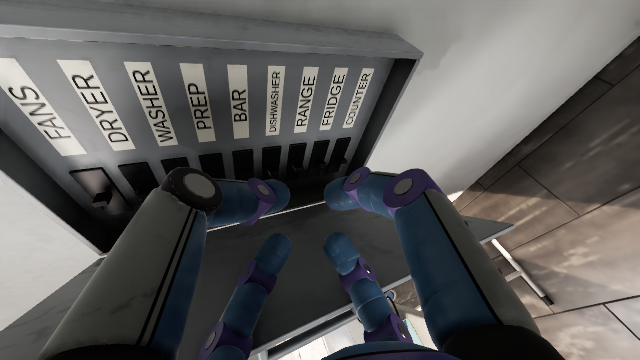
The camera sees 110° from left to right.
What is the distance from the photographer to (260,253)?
6.40 inches

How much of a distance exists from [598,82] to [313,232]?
121.5cm

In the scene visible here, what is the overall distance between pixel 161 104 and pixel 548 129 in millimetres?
1371

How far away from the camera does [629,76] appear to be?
763 mm

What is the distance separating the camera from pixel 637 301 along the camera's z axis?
32.83 inches

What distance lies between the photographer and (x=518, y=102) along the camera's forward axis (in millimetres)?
749

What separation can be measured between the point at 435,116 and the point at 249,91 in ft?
1.676

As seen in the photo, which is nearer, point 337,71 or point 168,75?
point 168,75

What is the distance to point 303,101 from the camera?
0.369 meters

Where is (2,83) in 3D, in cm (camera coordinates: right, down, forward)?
(-30.5, -9.3, 21.6)

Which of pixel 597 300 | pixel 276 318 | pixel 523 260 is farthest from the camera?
pixel 523 260

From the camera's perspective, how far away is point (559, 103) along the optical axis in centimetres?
89.9

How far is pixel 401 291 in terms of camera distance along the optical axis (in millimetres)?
2044

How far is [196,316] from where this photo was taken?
0.187 metres

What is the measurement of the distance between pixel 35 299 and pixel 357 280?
0.811 m

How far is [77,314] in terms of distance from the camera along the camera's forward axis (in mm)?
45

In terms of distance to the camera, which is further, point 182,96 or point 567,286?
point 567,286

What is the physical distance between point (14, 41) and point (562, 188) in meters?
1.521

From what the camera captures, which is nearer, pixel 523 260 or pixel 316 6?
pixel 316 6

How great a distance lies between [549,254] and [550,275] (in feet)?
0.339

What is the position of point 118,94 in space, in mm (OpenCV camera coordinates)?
(-233, -99, 261)

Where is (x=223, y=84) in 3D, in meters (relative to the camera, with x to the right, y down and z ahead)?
(-0.128, -0.127, 0.299)

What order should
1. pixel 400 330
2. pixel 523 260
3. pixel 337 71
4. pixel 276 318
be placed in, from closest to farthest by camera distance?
pixel 400 330
pixel 276 318
pixel 337 71
pixel 523 260
